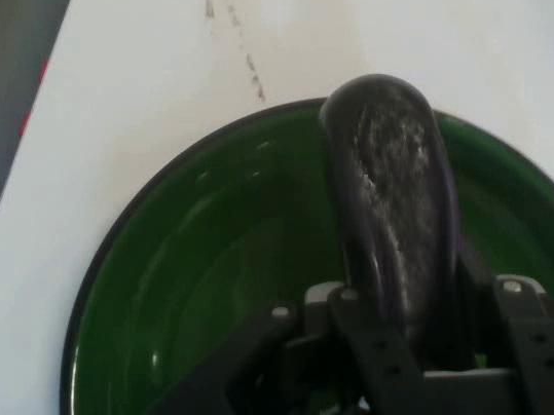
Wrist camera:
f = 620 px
object width the eggplant - 3.2 centimeters.
longest side of the eggplant - 7.6 centimeters.
the green plate distance from viewpoint - 27.5 centimeters.
